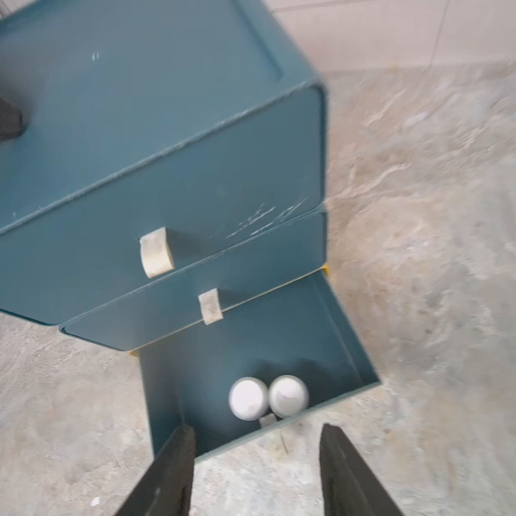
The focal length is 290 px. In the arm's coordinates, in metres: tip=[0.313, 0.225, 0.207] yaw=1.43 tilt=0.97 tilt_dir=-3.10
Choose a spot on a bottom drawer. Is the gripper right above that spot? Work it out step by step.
Bottom drawer: at (347, 344)
Where the gripper would land: (314, 432)
Gap right in the image ≈ 0.038 m
Gap up in the image ≈ 0.070 m
Image right, in the arm's axes = (cos(yaw), sin(yaw)) = (cos(1.43), sin(1.43)) = (0.140, 0.990)
Image up, in the arm's axes = (-sin(yaw), cos(yaw)) = (-0.990, 0.140)
Move = gap right * image right + gap up * image up = 0.038 * (0.140, 0.990) + 0.070 * (-0.990, 0.140) = (-0.064, 0.047) m
New position = tip + move = (0.313, 0.225) + (-0.064, 0.047) = (0.249, 0.272) m
Distance to move = sqrt((-0.064)^2 + 0.047^2) = 0.079 m
Lined up (within 0.02 m)? 0.079 >= 0.02, so no
